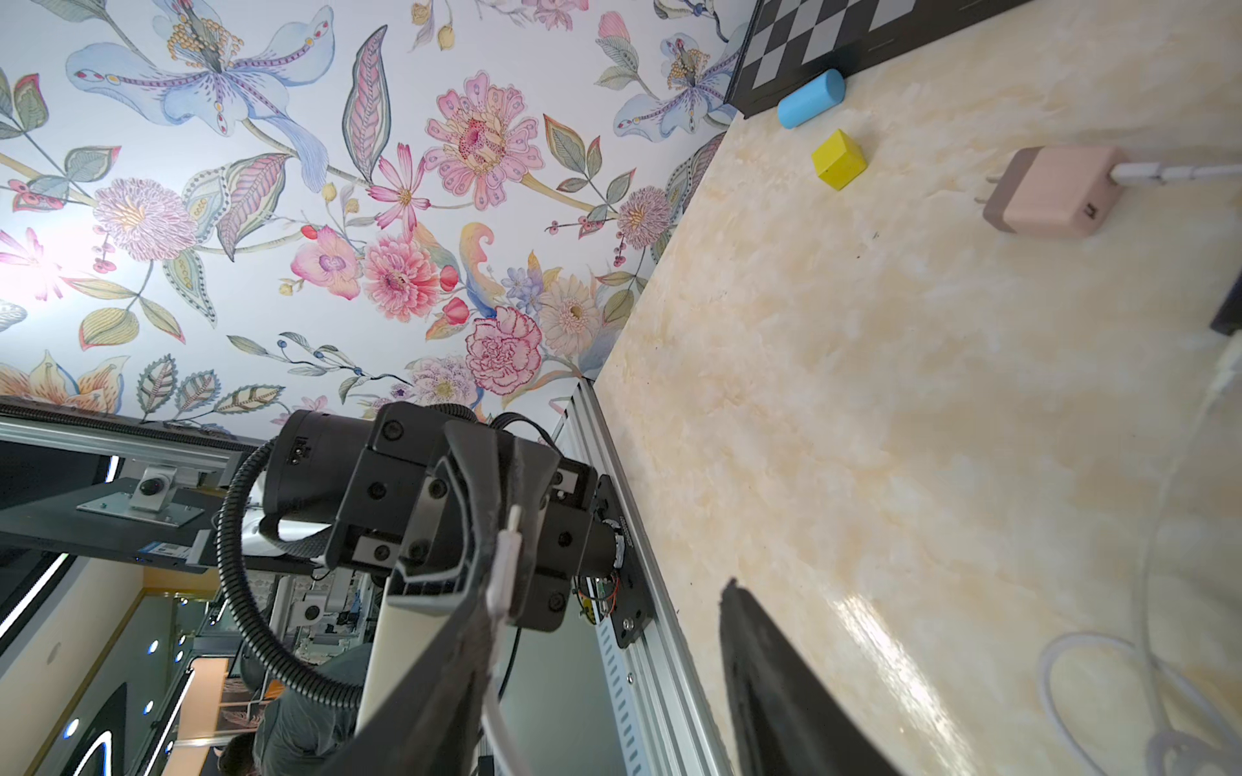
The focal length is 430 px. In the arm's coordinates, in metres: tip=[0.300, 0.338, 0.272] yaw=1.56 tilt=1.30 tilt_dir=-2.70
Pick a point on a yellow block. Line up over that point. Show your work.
Yellow block: at (838, 160)
Spot straight below the gripper: (1066, 659)
Offset right in the image ≈ 0.011 m (as if seen from straight overhead; perspective puts the point's pixel left of the landing spot)
Offset up in the image ≈ 0.336 m
Image right, in the arm's axes = (cos(yaw), sin(yaw)) = (cos(1.56), sin(1.56)) = (0.011, 1.000)
Image up, in the arm's axes = (-sin(yaw), cos(yaw)) = (-1.000, 0.011)
Move = offset right × image right + offset up × image up = 0.011 × (0.011, 1.000) + 0.336 × (-1.000, 0.011) = (-0.336, 0.015) m
Target = tip + move = (0.300, 0.338) + (-0.336, 0.015) = (-0.036, 0.353) m
Distance to move = √((-0.336)² + 0.015²) = 0.336 m
Lined up already (within 0.02 m)? 0.336 ≥ 0.02, so no
